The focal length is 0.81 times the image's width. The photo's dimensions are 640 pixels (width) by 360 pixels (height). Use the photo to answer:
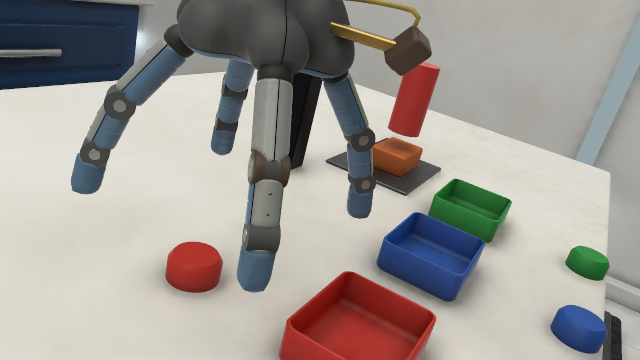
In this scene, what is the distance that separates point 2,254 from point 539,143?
2.288 meters

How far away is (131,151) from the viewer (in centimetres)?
68.3

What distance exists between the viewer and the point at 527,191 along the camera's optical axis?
92.3 centimetres

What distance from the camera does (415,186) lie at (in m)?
0.796

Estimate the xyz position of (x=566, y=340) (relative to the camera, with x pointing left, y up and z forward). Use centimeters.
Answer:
(-23.9, -15.5, 50.5)

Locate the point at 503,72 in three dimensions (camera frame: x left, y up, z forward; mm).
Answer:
(-824, 483, 2343)

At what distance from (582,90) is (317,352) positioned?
220.6cm

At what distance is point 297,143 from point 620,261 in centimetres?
209.9

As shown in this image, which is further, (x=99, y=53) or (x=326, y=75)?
(x=99, y=53)

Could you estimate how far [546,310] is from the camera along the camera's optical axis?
21.96 inches

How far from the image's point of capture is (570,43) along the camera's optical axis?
7.185 ft

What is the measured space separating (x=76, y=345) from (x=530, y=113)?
2293mm

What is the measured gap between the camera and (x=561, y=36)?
2.200 metres

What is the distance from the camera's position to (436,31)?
2.444 m

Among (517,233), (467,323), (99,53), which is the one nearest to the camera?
(467,323)

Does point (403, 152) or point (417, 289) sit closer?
point (417, 289)

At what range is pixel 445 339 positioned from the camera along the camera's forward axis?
46.9 cm

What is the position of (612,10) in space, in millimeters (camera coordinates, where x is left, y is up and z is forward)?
(-1173, 679, 2092)

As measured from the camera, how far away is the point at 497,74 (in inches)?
92.82

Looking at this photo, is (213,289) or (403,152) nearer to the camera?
(213,289)

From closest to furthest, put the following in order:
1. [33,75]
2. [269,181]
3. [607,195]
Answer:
[269,181]
[607,195]
[33,75]

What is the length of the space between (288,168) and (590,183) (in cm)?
94.9

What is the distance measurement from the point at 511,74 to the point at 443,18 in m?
0.405
